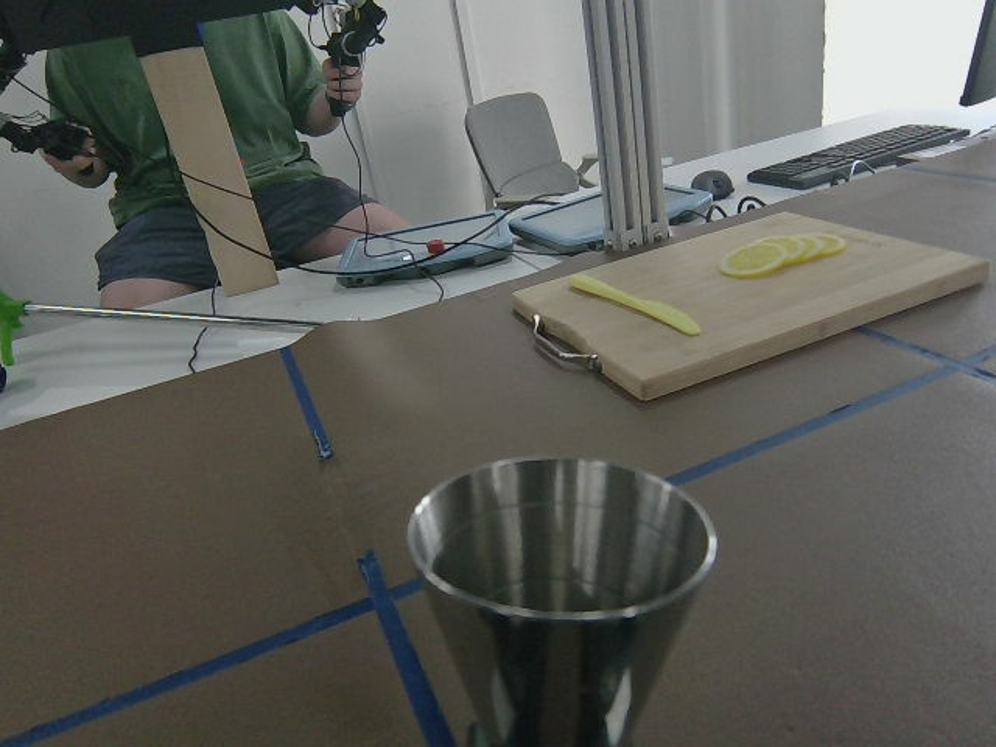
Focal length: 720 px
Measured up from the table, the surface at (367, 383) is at 0 inches.
